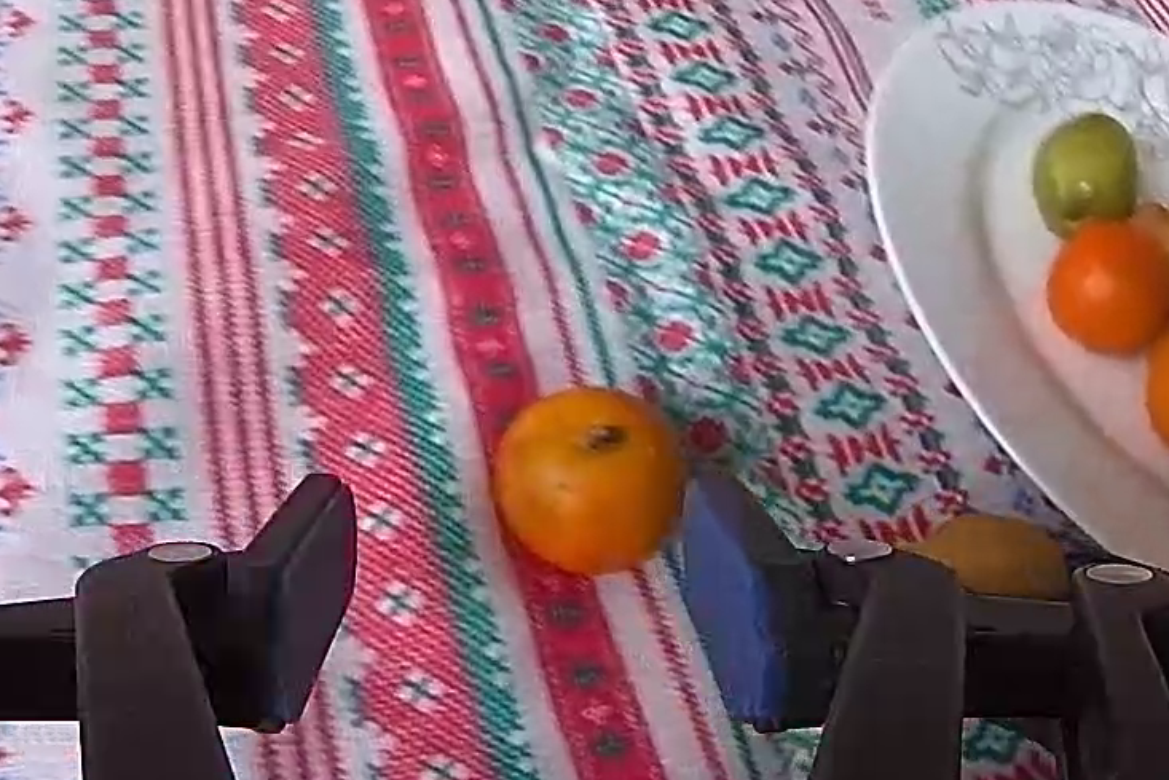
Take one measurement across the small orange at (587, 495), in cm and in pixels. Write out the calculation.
Physical size ~ 3.2 cm
Endpoints: (587, 388), (587, 575)
Apparent size = 575 - 388 = 187 px
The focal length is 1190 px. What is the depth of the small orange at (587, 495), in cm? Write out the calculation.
Distance = focal length * physical size / apparent size = 1190 * 3.2 / 187 = 20.4 cm
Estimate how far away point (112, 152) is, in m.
0.24
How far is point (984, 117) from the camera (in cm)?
30.1
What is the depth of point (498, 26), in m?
0.29
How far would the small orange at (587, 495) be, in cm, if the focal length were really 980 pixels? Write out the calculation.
Distance = focal length * physical size / apparent size = 980 * 3.2 / 187 = 16.8 cm
